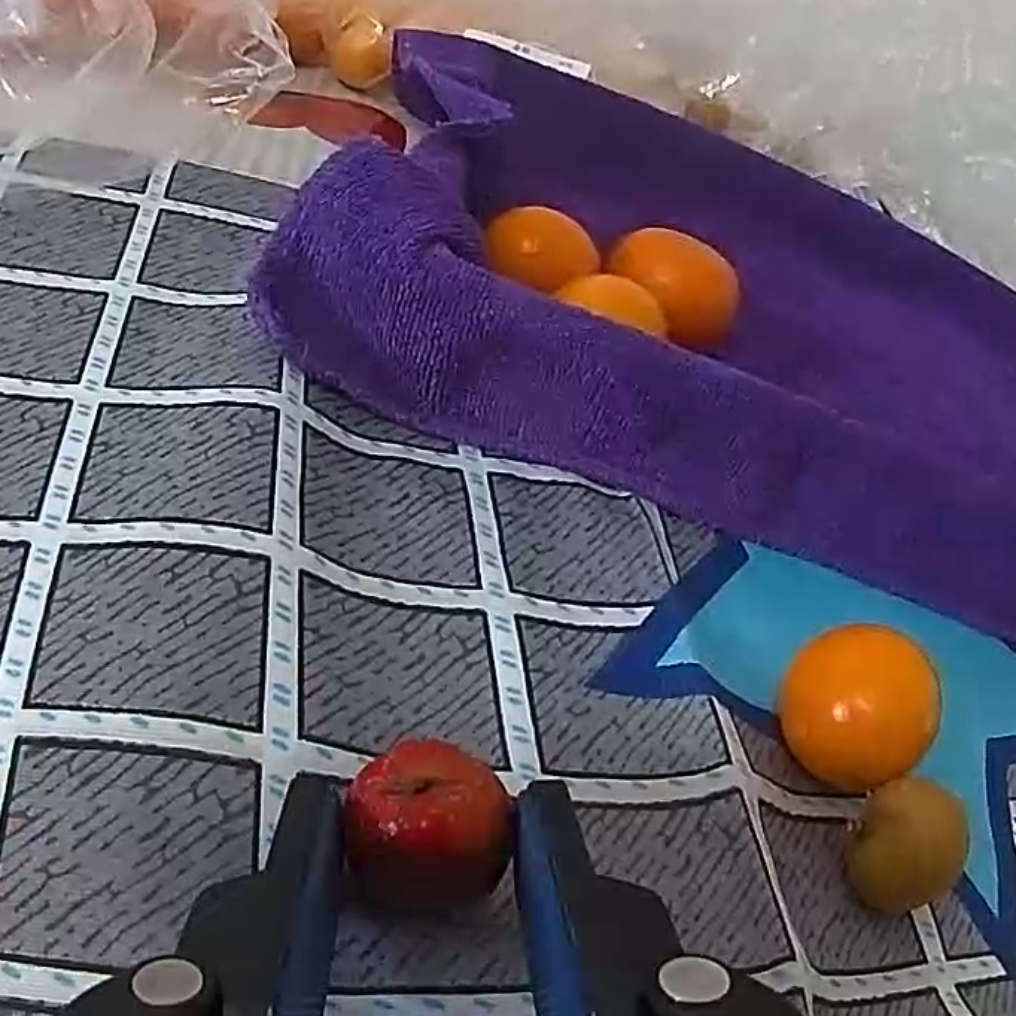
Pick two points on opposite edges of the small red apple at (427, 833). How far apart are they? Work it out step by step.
True span: about 2.3 cm
Opposite edges: (427, 739), (427, 910)
Span in the image = 910 - 739 = 171 px
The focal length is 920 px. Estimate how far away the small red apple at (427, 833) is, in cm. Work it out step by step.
Depth = focal length * true span / span in the image = 920 * 2.3 / 171 = 12.4 cm
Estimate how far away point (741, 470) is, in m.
0.196
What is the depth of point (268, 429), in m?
0.175
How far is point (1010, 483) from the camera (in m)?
0.277
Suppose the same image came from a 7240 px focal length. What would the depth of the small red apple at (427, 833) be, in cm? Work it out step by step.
Depth = focal length * true span / span in the image = 7240 * 2.3 / 171 = 97.4 cm
